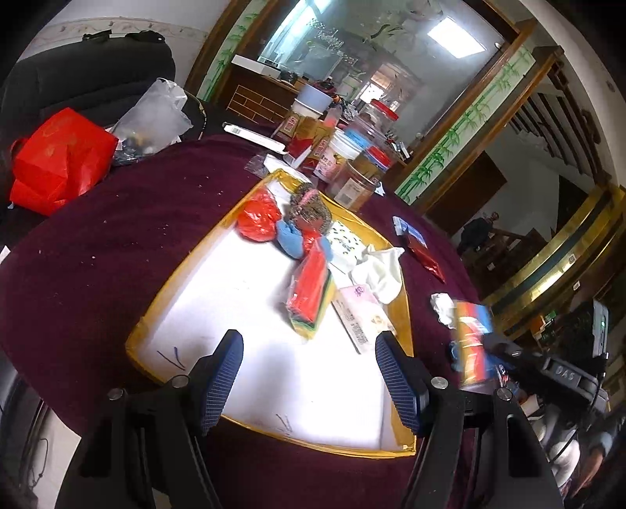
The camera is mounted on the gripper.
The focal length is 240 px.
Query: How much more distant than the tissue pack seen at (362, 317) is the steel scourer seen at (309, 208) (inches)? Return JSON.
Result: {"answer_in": 2.2}
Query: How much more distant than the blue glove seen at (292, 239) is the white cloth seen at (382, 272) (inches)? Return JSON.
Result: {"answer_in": 2.3}
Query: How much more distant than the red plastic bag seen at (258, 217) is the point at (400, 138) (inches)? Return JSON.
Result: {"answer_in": 38.3}
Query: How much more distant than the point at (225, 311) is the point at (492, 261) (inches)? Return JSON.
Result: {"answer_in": 109.0}
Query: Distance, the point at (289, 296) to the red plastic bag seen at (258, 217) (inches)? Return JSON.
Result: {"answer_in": 3.6}
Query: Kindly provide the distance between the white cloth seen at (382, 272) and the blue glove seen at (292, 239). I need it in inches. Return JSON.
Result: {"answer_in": 5.4}
